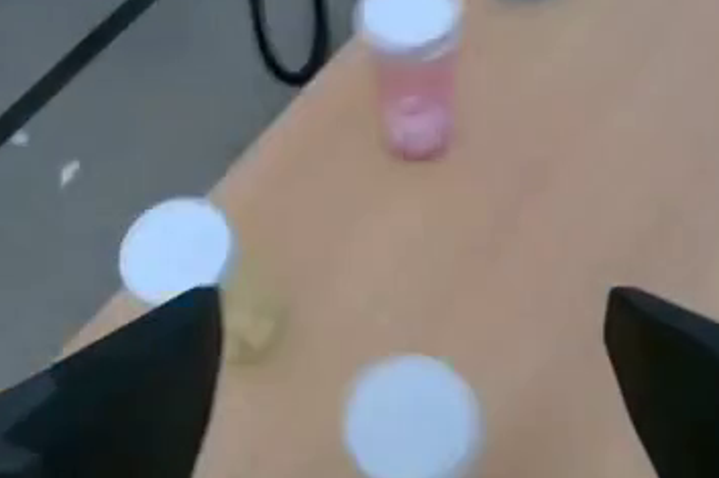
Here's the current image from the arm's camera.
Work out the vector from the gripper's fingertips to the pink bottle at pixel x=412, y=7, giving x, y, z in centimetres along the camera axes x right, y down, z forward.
[0.3, -7.2, 6.5]
